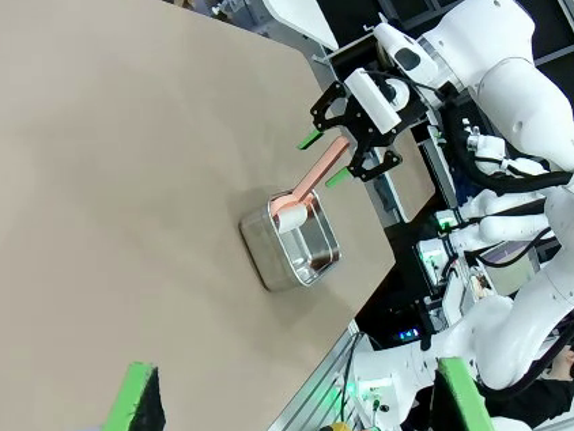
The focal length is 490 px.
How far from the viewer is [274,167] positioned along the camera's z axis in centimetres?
80.3

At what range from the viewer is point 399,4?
3.916 metres

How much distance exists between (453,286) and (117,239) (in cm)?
217.1

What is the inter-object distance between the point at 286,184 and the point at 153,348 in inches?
17.45

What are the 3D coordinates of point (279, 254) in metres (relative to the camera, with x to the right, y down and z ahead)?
(-0.009, 0.049, 0.611)

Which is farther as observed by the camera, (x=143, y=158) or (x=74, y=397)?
(x=143, y=158)

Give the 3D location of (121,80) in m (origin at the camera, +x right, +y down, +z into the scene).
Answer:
(-0.192, -0.158, 0.540)

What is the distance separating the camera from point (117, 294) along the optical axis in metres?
0.420

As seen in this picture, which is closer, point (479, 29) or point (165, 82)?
point (479, 29)

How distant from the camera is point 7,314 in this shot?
316 mm

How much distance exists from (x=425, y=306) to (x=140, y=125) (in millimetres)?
1909

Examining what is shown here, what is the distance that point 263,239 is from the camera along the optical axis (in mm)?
620

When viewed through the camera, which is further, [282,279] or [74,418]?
[282,279]

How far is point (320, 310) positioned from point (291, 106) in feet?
1.459

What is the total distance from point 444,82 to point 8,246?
1.651 feet

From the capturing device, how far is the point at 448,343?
3.294 feet

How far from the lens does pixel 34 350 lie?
32.5 cm

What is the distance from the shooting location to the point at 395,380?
3.448ft

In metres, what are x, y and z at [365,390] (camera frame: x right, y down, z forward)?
(0.178, 0.399, 1.068)

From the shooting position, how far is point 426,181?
2.808m

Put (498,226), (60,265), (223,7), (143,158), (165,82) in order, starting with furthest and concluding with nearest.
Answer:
(223,7), (498,226), (165,82), (143,158), (60,265)

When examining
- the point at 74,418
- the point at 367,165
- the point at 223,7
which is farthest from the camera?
the point at 223,7

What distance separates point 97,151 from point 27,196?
0.348ft
